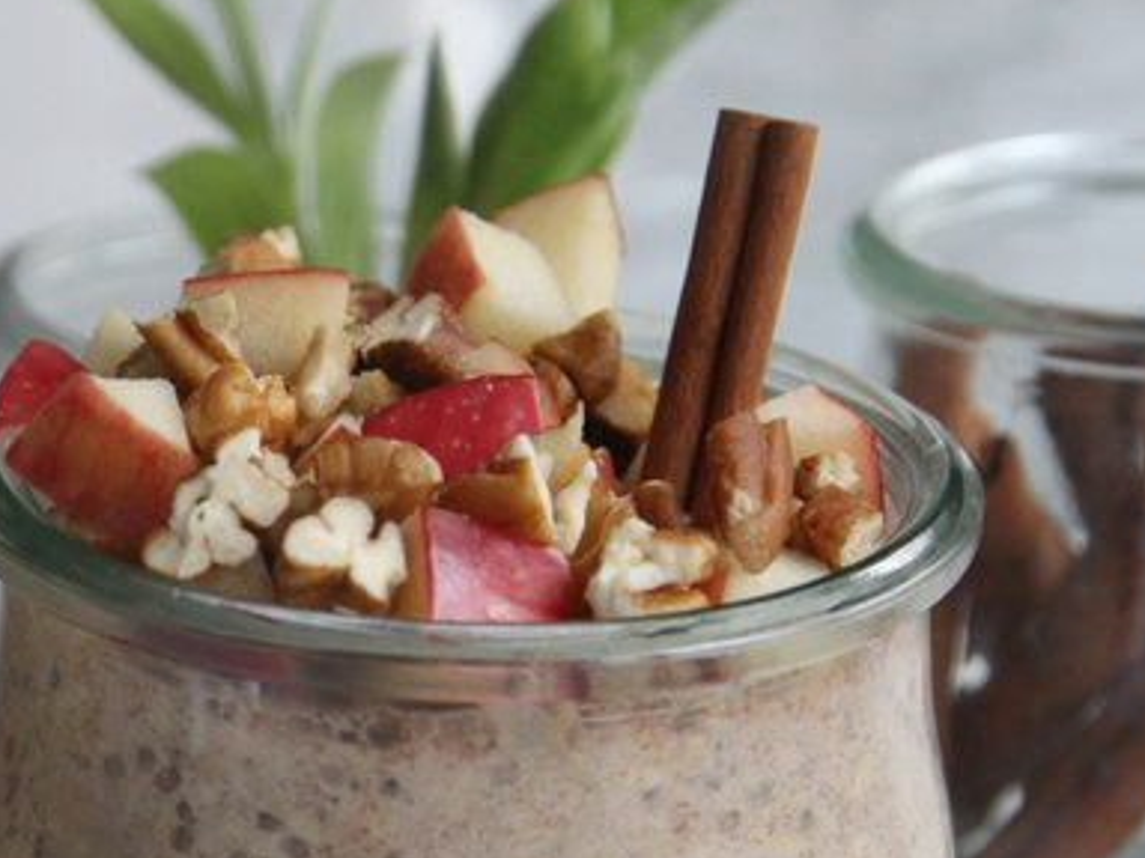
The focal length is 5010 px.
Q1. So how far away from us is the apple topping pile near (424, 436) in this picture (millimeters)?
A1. 411 millimeters.

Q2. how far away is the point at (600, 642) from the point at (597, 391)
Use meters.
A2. 0.044 meters.

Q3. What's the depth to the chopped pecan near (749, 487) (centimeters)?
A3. 40.7 centimeters.

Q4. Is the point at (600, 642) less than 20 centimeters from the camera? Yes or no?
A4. No.

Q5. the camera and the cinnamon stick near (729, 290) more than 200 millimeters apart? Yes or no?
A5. Yes.

